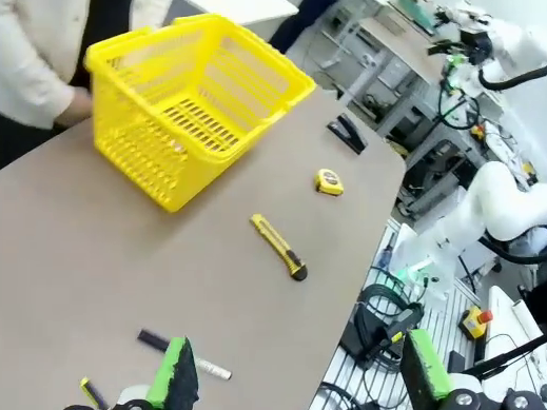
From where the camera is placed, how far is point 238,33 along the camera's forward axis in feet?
2.277

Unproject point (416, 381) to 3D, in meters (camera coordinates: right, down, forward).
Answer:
(0.048, 0.059, 0.113)

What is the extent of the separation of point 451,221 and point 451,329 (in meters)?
0.344

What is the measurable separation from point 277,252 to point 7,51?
0.575 metres

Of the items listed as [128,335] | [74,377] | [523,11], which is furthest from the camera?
[523,11]

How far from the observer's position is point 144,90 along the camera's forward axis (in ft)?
2.096

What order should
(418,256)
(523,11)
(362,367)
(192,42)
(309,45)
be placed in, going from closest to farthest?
(192,42)
(362,367)
(418,256)
(523,11)
(309,45)

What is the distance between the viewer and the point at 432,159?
2652mm

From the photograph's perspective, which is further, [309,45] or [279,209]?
[309,45]

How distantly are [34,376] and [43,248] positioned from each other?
179 millimetres

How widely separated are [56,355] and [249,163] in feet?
1.680

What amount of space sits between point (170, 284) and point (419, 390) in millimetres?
473

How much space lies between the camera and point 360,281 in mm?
732

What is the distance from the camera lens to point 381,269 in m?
1.007

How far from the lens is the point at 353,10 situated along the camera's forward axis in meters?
3.703

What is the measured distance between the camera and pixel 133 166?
1.865ft

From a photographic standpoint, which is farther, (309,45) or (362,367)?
(309,45)

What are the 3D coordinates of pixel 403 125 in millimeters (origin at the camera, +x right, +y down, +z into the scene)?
(1011, -628, 2835)

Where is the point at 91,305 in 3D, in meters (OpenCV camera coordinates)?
(-0.244, 0.130, 0.456)

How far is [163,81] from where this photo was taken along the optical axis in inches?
26.80

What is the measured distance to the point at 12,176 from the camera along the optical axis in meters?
0.491

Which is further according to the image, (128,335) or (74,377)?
(128,335)

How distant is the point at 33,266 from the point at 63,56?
0.363m
